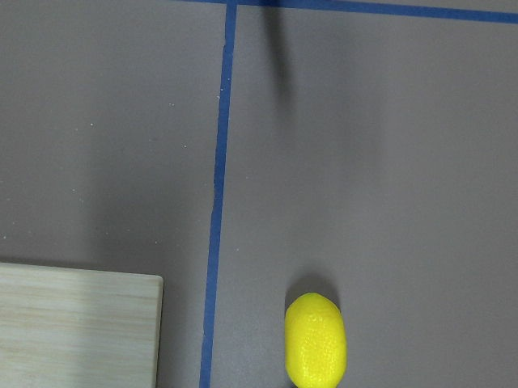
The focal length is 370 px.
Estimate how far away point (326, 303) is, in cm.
33.0
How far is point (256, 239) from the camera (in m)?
0.358
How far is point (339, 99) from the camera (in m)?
0.360
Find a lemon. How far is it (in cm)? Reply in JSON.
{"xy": [313, 322], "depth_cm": 31.8}
